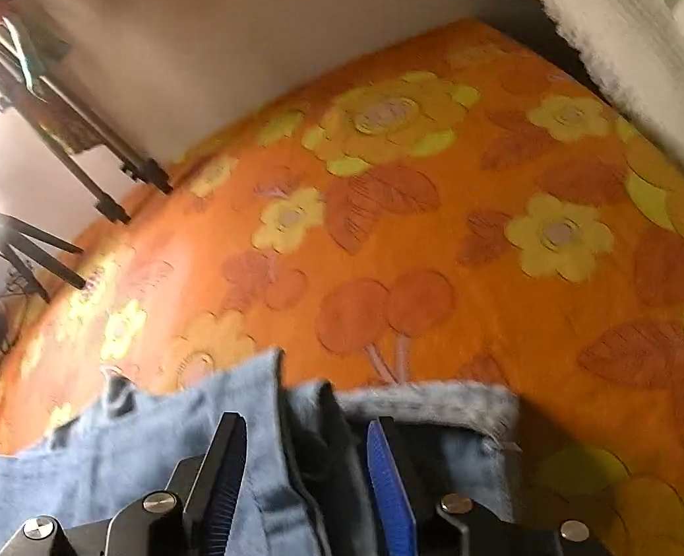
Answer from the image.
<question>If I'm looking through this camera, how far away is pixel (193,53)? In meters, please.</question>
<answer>Looks like 0.441 m.</answer>
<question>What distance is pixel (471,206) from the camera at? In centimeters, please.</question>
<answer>Estimated at 26.3 cm.</answer>
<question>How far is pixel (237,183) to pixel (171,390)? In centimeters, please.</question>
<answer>The distance is about 22.9 cm.</answer>
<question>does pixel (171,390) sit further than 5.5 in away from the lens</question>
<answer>yes</answer>
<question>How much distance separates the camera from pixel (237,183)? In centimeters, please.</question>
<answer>Roughly 41.2 cm.</answer>
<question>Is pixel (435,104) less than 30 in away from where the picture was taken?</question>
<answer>yes</answer>
